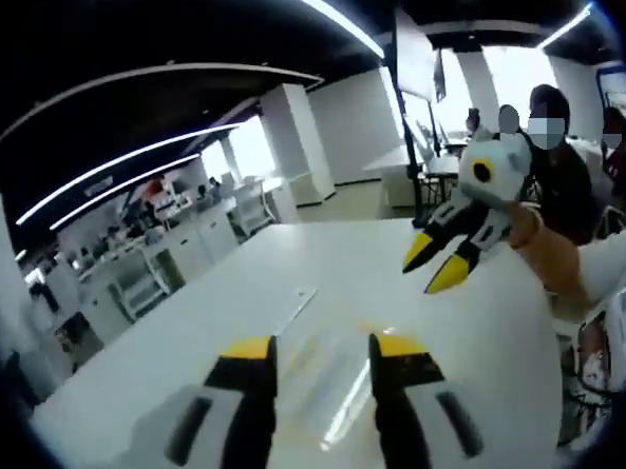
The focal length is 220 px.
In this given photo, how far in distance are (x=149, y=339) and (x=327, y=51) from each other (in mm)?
4556

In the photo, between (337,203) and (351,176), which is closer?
(337,203)

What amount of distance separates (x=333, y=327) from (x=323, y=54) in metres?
4.486

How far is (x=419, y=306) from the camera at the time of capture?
411 mm

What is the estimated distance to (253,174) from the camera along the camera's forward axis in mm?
5655

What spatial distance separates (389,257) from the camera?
24.60 inches

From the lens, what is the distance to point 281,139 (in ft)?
15.243

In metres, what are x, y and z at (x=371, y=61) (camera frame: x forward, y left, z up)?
(3.755, -1.268, 3.894)

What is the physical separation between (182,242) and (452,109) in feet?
17.056

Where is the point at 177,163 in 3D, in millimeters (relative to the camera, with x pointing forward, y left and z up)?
(5522, 4049, 2098)

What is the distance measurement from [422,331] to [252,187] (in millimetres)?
2853

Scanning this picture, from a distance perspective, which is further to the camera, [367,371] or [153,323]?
[153,323]

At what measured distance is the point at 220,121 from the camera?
496.7 cm

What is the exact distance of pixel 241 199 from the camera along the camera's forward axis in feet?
8.887

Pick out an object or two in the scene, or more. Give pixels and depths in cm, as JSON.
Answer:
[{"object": "thin pale strip", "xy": [299, 310], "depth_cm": 52.6}, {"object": "white table", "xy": [296, 287], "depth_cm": 62.8}, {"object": "storage box", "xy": [332, 386], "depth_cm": 30.6}]

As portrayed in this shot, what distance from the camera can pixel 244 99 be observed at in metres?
4.266

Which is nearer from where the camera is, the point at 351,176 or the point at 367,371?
the point at 367,371

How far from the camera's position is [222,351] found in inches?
17.46
